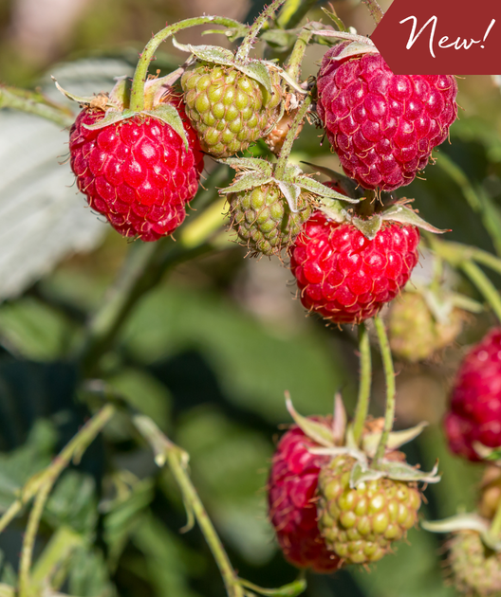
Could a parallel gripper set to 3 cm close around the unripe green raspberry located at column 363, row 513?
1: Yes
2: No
1
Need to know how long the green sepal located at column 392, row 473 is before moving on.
1.3 cm
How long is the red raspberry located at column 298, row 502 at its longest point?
2.2 cm
